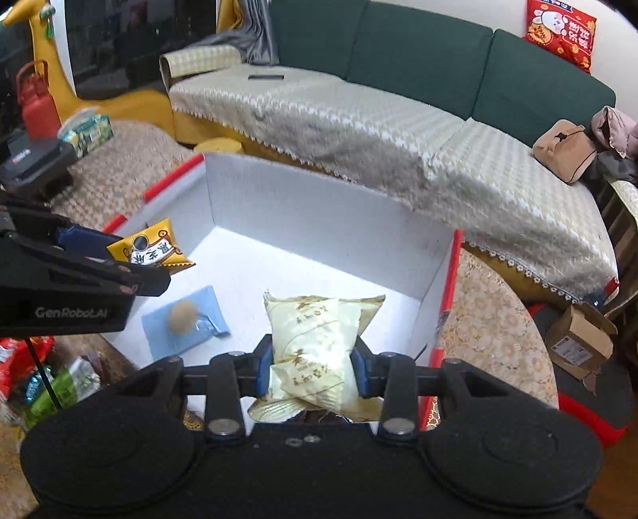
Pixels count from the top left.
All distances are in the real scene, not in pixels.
dist point (512, 72) to point (475, 280) ... 1.13 meters
point (512, 72) distance from viewpoint ... 0.80 meters
point (285, 122) depth (from camera) ... 0.91 meters
point (96, 291) range from camera ... 0.09 meters
camera depth of point (522, 195) ... 0.62 meters
camera range to point (284, 49) ... 1.29 meters
